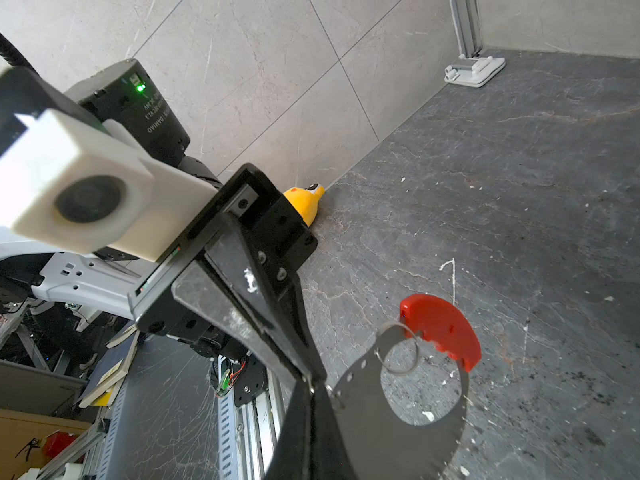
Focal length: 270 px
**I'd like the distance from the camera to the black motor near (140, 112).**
160 millimeters

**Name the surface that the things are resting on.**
A scuffed dark grey surface

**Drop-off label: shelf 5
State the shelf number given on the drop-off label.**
Shelf 5

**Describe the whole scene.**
A robot arm with black gripper fingers and a white housing with a dark round opening reaches over a worn dark grey surface. Near the fingertips is a flat grey piece with a large round hole and a curved red part along its edge. A yellow object lies farther back by a pale tiled wall.

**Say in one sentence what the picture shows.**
The picture shows a robot gripper over a scuffed grey surface, next to a flat grey tool with a red grip.

